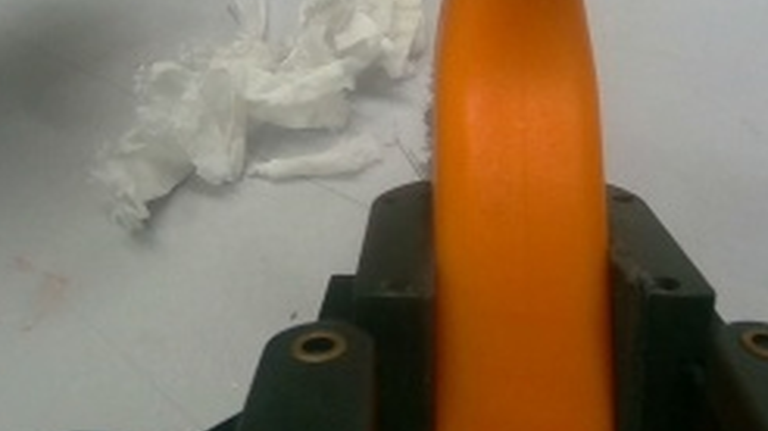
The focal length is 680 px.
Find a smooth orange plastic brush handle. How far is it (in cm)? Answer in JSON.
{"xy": [522, 420], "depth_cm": 7.9}
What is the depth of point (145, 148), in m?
0.27
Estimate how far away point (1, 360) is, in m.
0.25
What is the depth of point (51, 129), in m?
0.35
